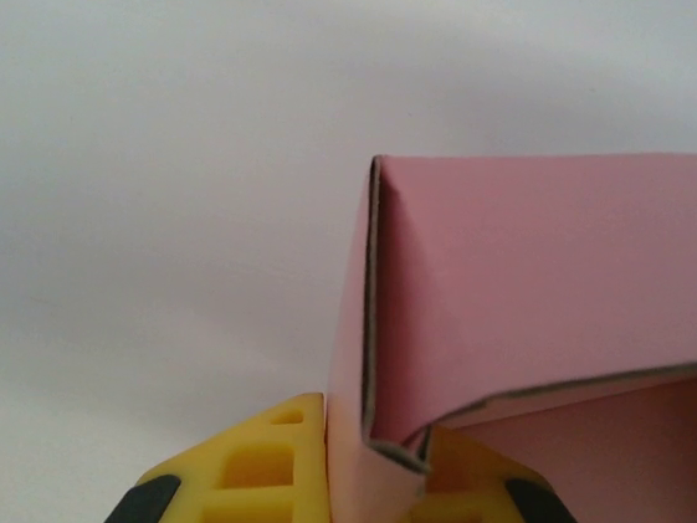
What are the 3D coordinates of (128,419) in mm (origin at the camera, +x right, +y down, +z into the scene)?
(-91, 65, 201)

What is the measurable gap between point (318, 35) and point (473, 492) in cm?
25.2

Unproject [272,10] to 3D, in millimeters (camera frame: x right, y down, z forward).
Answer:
(-42, -138, 261)

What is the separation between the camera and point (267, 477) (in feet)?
0.241

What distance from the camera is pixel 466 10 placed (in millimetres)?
279

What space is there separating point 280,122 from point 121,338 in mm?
127

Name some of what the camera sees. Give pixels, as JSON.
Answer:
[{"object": "paper box", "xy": [544, 285]}]

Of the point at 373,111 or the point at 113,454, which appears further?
the point at 373,111

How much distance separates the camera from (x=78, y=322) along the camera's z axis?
0.681ft

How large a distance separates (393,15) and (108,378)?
0.237 m

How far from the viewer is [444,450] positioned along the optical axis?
7.3 cm

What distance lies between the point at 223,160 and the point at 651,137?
0.779ft

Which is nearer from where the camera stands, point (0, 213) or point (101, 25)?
point (0, 213)

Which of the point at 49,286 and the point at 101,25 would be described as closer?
the point at 49,286

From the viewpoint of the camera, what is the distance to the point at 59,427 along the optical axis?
0.197 m

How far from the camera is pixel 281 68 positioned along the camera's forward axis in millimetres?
253

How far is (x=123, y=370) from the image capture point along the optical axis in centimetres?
20.5

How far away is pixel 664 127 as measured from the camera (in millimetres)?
277
